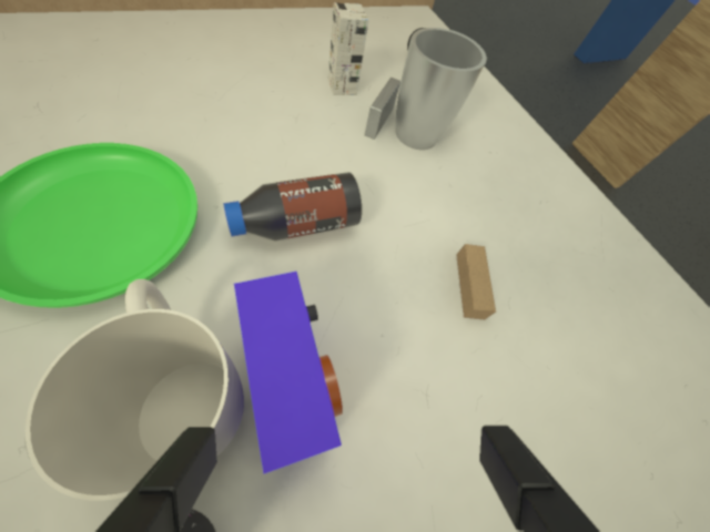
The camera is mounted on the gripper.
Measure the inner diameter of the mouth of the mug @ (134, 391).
about 8 cm

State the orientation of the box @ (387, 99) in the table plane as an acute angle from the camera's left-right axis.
about 67°

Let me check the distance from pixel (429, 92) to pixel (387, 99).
about 6 cm

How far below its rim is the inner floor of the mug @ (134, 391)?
about 9 cm

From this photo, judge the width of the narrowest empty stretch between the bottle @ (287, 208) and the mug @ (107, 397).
about 7 cm

